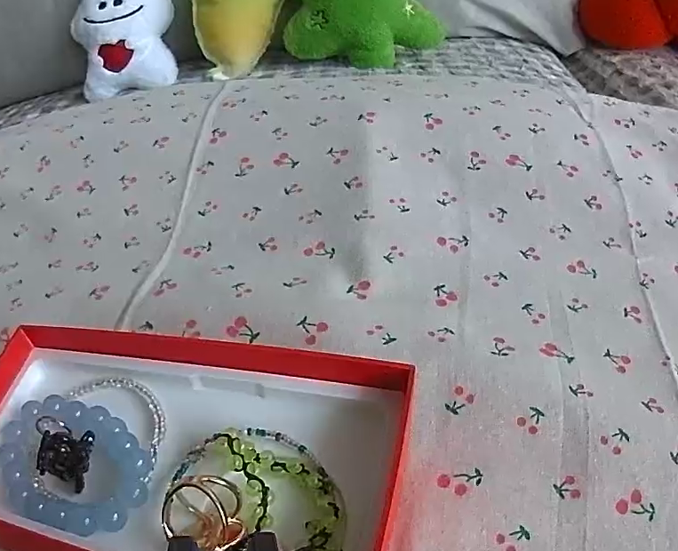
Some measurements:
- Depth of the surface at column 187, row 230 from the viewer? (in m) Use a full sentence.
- From the viewpoint of this photo, the surface at column 187, row 230 is 0.350 metres away.
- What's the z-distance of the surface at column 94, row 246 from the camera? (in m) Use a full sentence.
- The surface at column 94, row 246 is at a depth of 0.356 metres.
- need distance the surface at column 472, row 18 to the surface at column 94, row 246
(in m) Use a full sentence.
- The surface at column 94, row 246 lies at a distance from the surface at column 472, row 18 of about 0.520 metres.
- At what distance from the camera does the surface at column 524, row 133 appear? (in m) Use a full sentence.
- Along the camera's viewing axis, the surface at column 524, row 133 is 0.369 metres out.
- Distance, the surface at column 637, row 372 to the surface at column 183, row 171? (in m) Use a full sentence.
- Going straight from the surface at column 637, row 372 to the surface at column 183, row 171 covers 0.316 metres.
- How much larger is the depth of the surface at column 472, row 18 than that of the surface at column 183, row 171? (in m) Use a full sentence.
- Relative to the surface at column 183, row 171, the surface at column 472, row 18 is further back by 0.231 metres.
